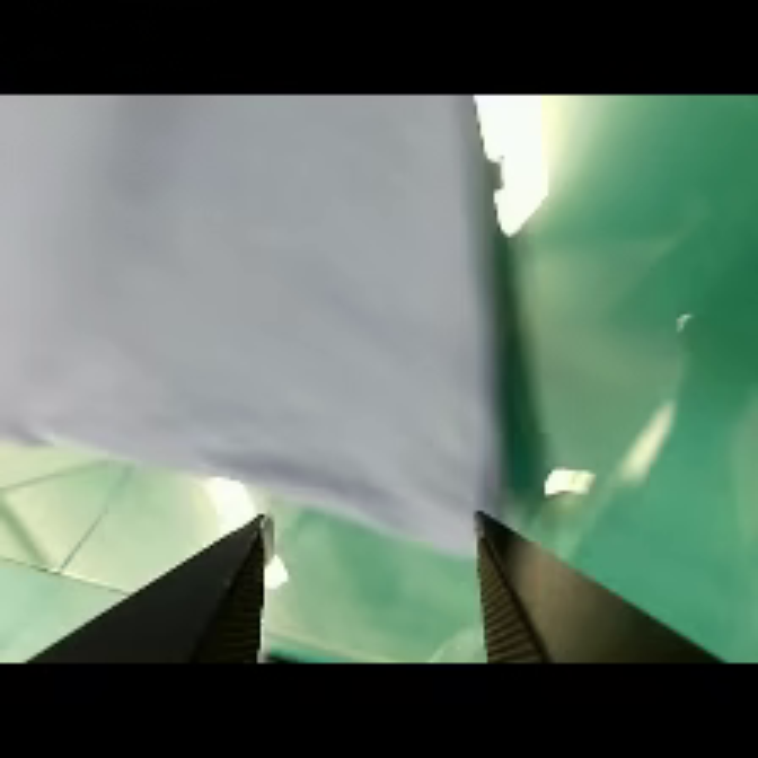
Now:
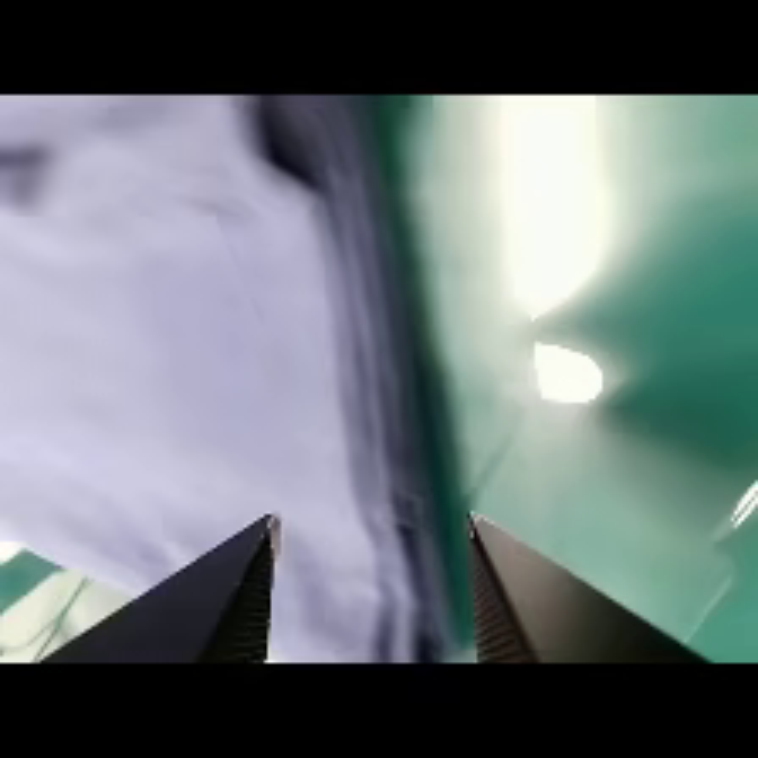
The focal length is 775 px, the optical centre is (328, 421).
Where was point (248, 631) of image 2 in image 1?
on the gripper
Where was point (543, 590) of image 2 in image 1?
on the gripper
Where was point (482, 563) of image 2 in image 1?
on the gripper
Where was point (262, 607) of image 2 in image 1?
on the gripper
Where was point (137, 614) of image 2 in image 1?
on the gripper
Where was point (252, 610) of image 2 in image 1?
on the gripper
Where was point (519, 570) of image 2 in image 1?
on the gripper
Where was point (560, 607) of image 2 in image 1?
on the gripper
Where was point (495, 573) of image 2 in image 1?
on the gripper
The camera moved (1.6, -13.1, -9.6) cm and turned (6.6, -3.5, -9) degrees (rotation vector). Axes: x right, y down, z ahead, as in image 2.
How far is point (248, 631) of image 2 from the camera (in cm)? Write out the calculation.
Same point in image 1: it moves with the camera, so can't triangulate
Estimated depth ≈ 14.2 cm
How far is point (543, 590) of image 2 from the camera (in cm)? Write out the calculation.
Same point in image 1: it moves with the camera, so can't triangulate
Estimated depth ≈ 13.1 cm
